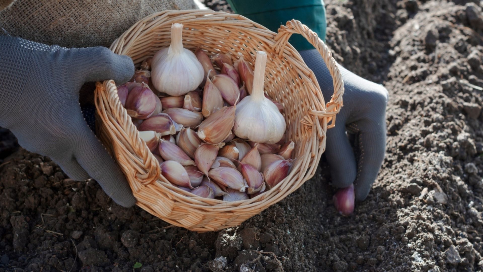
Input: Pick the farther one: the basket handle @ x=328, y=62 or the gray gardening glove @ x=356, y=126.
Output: The gray gardening glove.
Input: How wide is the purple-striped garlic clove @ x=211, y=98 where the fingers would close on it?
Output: Around 2.0 centimetres.
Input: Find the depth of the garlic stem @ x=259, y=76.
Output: Around 68.2 centimetres.
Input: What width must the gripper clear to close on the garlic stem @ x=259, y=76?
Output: Around 1.0 centimetres.
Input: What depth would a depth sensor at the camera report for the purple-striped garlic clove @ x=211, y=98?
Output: Around 69.6 centimetres.
